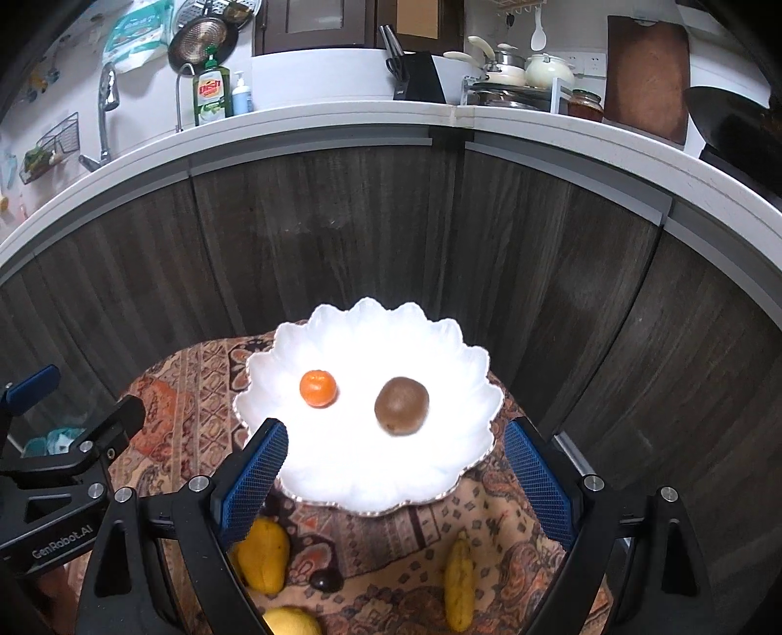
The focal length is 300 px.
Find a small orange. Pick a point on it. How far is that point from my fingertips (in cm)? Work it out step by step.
Where the fingertips would meet: at (398, 419), depth ~ 12.9 cm
Small orange: at (316, 387), depth ~ 33.8 cm
Ahead = object depth - fingertip depth = 33.8 - 12.9 = 20.9 cm
Right of the fingertips ~ -9.3 cm
Down from the fingertips ~ 2.2 cm
Straight-line distance = sqrt(ahead**2 + right**2 + down**2) = sqrt(20.9**2 + (-9.3)**2 + 2.2**2) = 23.0 cm
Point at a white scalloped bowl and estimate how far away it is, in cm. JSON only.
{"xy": [343, 461], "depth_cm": 30.2}
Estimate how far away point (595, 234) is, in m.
0.258
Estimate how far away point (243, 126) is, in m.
0.303
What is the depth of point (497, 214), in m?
0.406
